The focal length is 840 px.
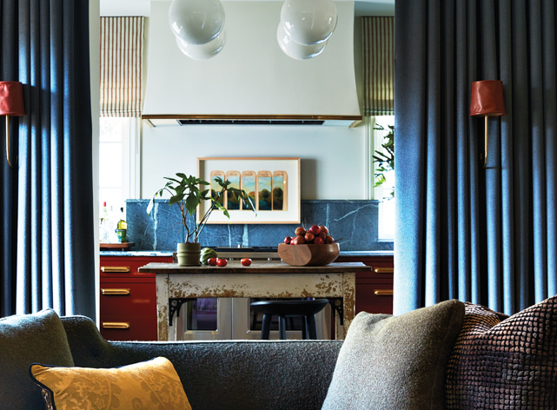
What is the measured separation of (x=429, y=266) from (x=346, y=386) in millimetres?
1379

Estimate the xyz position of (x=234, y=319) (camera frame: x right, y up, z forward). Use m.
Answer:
(-0.32, -0.83, 6.03)

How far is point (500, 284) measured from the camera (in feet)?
12.3

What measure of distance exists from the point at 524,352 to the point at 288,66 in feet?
14.1

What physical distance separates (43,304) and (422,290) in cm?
170

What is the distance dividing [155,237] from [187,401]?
4375 mm

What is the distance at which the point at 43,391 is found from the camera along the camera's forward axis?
224cm

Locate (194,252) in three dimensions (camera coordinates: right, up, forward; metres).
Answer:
(-0.45, -0.26, 4.50)

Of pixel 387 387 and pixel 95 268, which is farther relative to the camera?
pixel 95 268

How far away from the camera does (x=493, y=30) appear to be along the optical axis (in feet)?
12.6

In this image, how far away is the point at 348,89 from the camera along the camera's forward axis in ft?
20.4

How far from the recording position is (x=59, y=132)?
3.76 metres

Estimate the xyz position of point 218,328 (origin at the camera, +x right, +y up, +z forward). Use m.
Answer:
(-0.44, -0.90, 6.05)

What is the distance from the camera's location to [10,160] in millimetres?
3748

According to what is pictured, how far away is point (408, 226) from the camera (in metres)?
3.76

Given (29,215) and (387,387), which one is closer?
(387,387)

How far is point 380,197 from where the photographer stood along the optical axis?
6.73 m

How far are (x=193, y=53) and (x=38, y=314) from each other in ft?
7.40

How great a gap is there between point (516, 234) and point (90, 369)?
2195 millimetres

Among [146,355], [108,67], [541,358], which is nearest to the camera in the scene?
[541,358]

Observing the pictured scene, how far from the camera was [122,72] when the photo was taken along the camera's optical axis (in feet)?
22.0

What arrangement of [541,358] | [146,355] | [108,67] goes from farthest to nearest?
[108,67] > [146,355] > [541,358]

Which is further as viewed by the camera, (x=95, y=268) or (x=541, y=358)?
(x=95, y=268)
